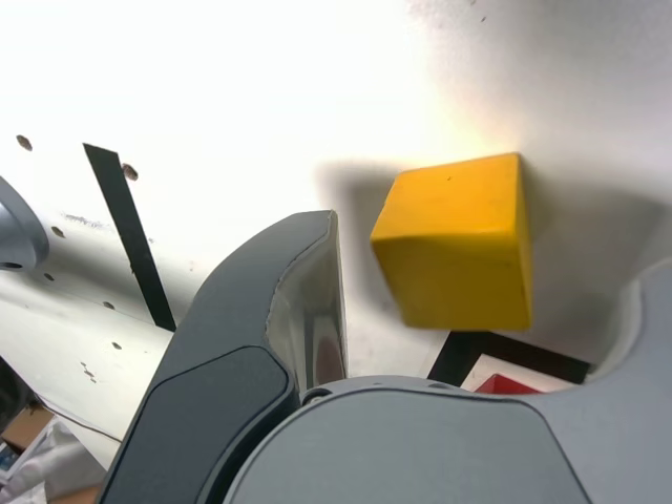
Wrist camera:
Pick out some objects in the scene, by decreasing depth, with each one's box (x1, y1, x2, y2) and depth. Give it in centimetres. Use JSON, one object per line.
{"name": "red block", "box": [476, 374, 540, 395], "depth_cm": 20.6}
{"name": "yellow cube", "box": [371, 153, 531, 330], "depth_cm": 10.9}

